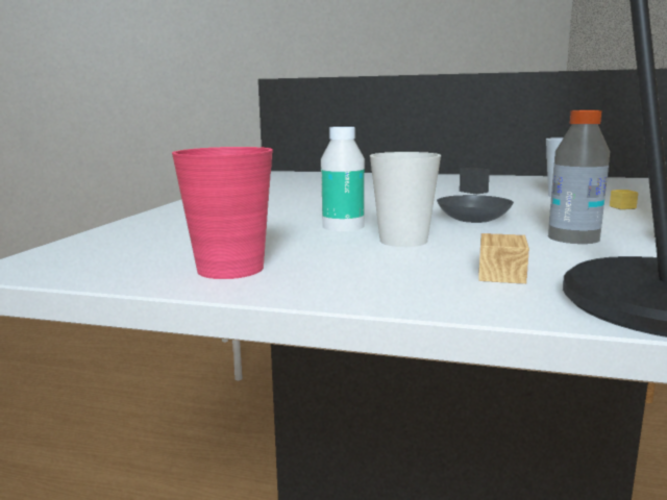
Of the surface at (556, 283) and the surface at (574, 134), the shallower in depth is the surface at (556, 283).
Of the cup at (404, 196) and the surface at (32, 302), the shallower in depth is the surface at (32, 302).
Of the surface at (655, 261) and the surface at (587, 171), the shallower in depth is the surface at (655, 261).
